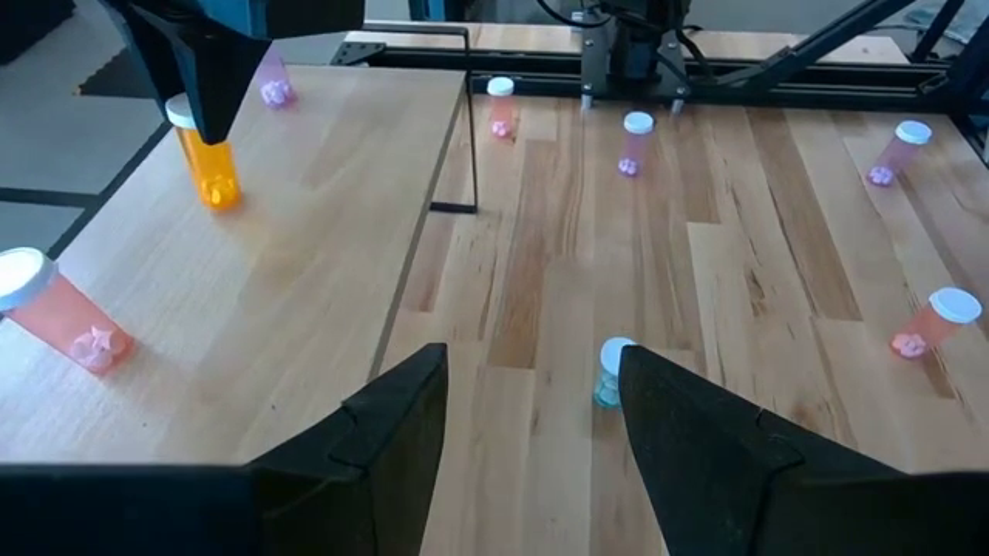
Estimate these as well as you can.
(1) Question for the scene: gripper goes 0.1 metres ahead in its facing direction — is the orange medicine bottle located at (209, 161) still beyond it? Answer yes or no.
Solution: Yes.
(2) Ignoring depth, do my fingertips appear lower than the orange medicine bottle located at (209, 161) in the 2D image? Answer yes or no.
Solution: Yes.
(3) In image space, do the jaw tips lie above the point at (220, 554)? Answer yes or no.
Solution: Yes.
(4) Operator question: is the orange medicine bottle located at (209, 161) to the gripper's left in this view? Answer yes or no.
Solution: Yes.
